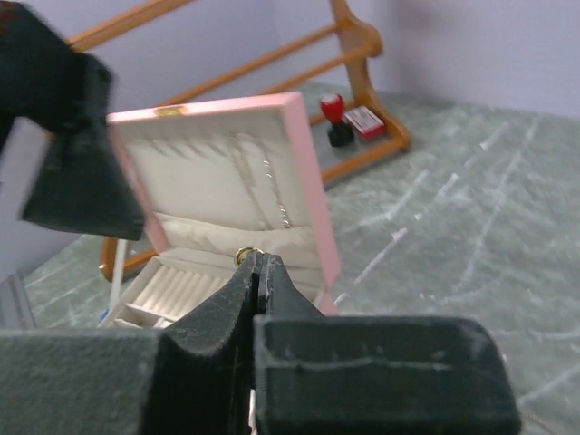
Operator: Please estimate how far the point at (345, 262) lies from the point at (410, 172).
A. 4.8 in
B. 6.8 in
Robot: B.
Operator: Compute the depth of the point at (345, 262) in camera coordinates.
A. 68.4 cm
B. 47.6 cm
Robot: B.
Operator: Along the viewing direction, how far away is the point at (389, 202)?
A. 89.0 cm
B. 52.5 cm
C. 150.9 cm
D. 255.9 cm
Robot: B.
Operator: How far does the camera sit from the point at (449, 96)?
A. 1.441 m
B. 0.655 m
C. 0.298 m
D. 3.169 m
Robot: B.
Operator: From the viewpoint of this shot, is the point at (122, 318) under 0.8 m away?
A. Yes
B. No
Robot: A.
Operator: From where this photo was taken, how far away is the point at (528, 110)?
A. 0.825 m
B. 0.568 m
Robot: B.
